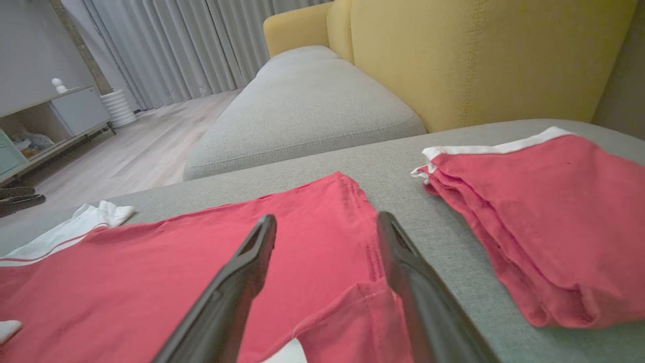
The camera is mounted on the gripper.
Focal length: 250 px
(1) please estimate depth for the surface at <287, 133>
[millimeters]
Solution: Close to 526mm.
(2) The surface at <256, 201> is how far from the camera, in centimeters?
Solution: The depth is 24.9cm.
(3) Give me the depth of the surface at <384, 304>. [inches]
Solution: About 4.9in.
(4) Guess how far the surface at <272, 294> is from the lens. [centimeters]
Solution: Depth: 16.6cm.
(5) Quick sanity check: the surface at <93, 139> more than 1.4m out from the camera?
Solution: yes
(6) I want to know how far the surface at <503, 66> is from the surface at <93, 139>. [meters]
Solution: Around 3.459m.
